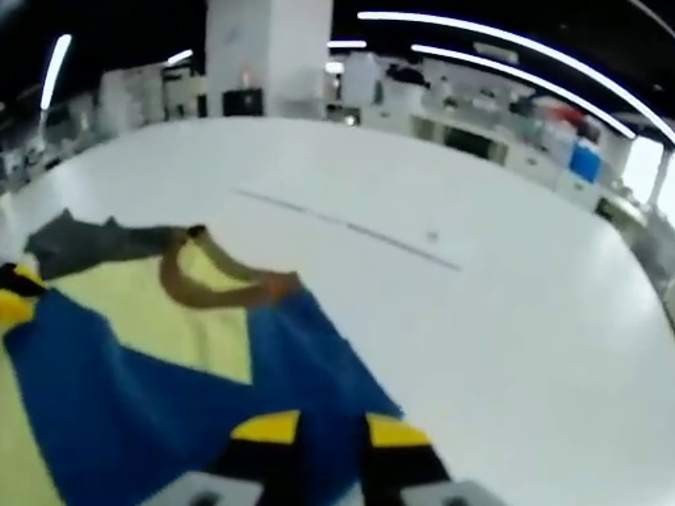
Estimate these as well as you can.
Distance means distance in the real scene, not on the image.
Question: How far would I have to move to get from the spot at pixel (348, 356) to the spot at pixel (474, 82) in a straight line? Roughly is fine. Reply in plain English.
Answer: A string stretched from the spot at pixel (348, 356) to the spot at pixel (474, 82) would measure 657 cm.

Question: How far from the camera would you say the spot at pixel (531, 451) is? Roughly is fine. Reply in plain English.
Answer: The spot at pixel (531, 451) appears at a camera distance of 10 cm.

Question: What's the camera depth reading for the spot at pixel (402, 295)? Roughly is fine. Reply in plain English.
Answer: In this image, the depth of the spot at pixel (402, 295) is roughly 20 cm.

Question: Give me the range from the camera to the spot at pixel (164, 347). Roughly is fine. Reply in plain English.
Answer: The distance between the lens and the spot at pixel (164, 347) is 14 cm.

